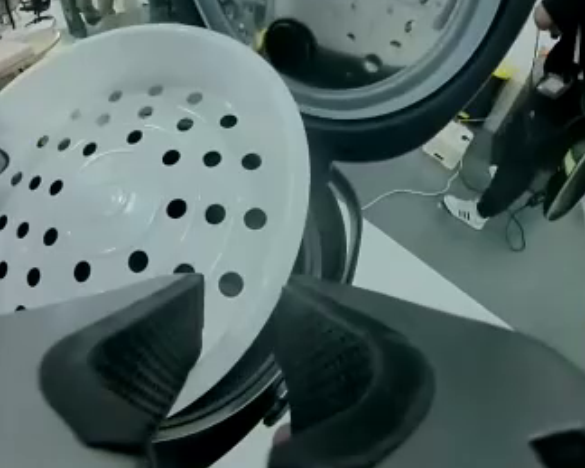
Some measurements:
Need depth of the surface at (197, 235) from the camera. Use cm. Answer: about 13.2 centimetres
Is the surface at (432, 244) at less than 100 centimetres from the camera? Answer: no
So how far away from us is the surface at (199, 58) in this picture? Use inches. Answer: about 4.8 inches
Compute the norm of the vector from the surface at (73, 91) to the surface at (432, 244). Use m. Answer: about 1.534 metres
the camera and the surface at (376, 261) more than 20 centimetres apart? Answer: yes
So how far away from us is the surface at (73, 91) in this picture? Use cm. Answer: about 12.3 centimetres
